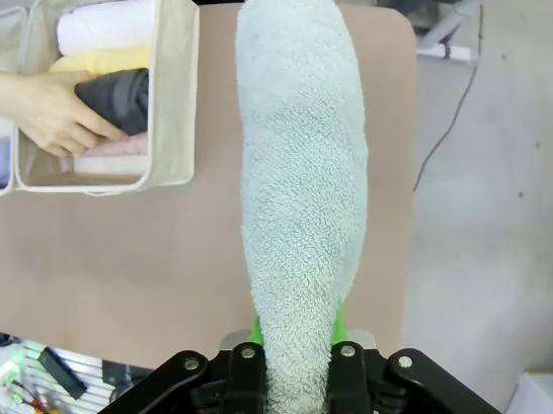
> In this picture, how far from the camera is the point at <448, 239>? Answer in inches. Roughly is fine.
I'd say 56 in.
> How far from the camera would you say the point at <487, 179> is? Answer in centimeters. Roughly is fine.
Somewhere near 138 cm.
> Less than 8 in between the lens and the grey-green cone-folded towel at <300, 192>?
yes
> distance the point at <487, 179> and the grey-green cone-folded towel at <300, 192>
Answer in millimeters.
It's about 1544 mm.
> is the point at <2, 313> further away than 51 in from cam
no
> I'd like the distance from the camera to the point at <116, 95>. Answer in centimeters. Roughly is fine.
It's about 39 cm away.
